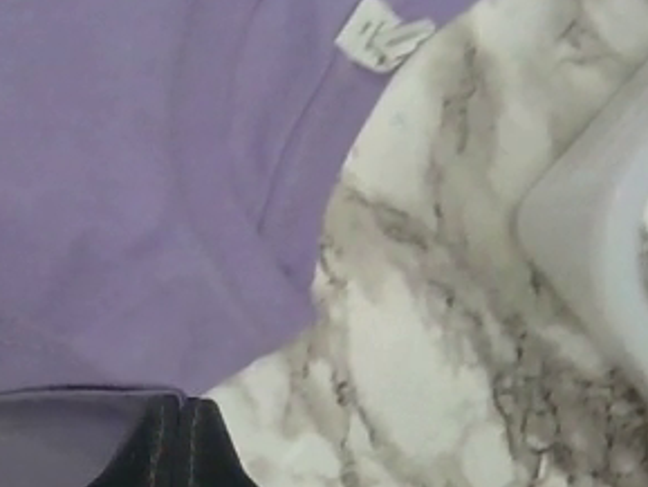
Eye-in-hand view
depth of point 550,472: 38.5 centimetres
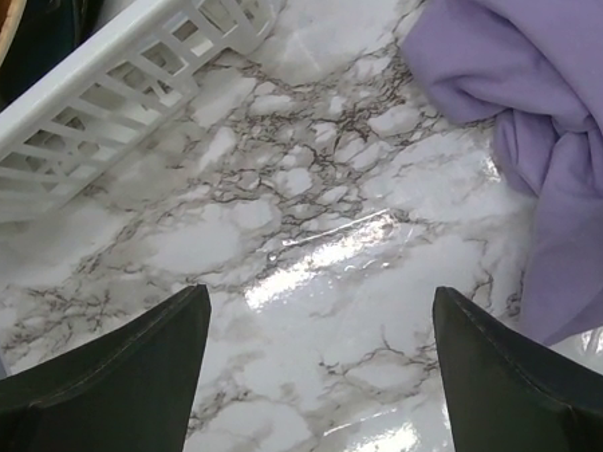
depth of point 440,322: 14.2 centimetres
